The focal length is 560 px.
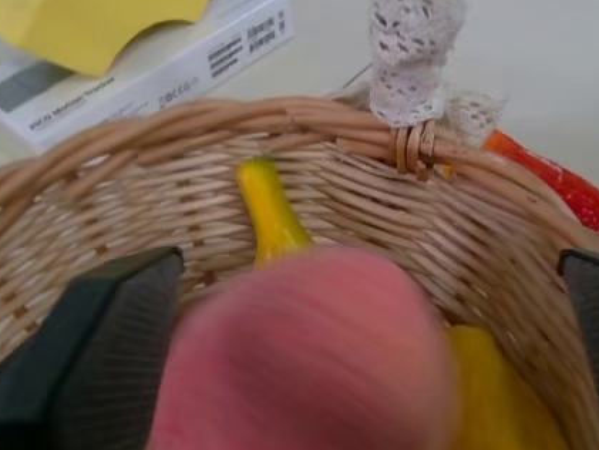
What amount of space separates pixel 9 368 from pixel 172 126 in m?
0.13

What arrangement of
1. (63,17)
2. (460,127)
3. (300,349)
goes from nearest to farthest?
1. (300,349)
2. (460,127)
3. (63,17)

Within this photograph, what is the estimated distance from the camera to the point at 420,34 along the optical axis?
141 millimetres

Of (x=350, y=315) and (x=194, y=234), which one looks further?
(x=194, y=234)

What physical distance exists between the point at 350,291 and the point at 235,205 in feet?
0.27

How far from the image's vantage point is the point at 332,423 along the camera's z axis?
114 mm

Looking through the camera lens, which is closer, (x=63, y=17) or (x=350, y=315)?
(x=350, y=315)

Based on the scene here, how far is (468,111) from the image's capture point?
0.16m

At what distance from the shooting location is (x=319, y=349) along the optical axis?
0.12 metres

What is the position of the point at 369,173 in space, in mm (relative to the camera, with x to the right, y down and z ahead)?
(22, -16, 178)

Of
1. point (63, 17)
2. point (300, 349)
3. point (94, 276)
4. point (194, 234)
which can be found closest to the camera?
point (94, 276)

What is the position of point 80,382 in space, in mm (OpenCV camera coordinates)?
(-25, 18, 65)

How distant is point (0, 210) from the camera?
17.3 cm

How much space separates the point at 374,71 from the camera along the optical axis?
15.7 cm

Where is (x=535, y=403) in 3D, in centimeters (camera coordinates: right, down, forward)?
(6.4, 4.9, 14.9)

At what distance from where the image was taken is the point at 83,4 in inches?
11.36

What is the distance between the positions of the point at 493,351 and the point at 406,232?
4.5 centimetres

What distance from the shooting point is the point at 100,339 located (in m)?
0.07

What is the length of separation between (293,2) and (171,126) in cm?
26.6

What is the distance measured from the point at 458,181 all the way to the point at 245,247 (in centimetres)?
8.7

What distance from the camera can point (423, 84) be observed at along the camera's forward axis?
155 mm

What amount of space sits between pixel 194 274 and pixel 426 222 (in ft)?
0.31

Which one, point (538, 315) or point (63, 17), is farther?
point (63, 17)
